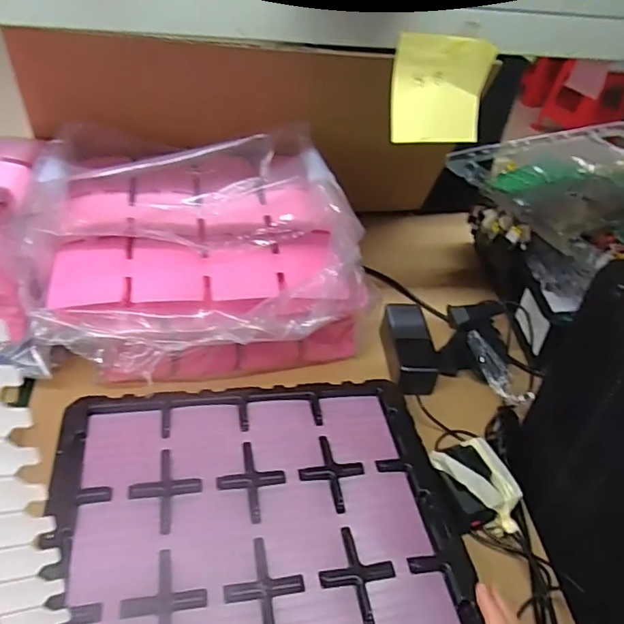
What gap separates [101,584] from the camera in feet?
1.472

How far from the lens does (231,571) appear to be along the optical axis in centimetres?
47.0

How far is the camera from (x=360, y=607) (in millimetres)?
458

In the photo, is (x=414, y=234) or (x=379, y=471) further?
(x=414, y=234)

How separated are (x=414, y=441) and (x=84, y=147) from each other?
56.5cm

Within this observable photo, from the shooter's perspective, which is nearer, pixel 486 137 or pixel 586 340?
pixel 586 340

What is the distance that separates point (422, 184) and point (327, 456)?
58.9cm

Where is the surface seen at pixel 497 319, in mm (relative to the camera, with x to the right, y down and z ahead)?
(266, 10, 778)

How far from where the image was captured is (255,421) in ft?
1.943

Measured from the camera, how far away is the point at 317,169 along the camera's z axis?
69.4 cm

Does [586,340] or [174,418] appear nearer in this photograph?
[586,340]

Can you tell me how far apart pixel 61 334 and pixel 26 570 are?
1.191 ft

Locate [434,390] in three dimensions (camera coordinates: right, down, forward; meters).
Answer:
(0.162, 0.104, 0.722)

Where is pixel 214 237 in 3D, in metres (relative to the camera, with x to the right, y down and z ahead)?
(-0.116, -0.089, 0.651)

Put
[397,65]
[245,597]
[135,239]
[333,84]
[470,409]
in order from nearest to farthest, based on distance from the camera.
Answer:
[397,65] < [245,597] < [135,239] < [470,409] < [333,84]

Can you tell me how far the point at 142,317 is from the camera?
58.8 centimetres

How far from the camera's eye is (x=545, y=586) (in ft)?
1.657

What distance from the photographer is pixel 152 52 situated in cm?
77.8

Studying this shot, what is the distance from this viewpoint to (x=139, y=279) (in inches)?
22.75

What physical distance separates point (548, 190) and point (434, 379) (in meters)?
0.321

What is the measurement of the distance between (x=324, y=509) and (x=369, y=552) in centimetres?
5.7

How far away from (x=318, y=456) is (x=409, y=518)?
10.8 centimetres

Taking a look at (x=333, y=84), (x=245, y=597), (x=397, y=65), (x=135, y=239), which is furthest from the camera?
(x=333, y=84)
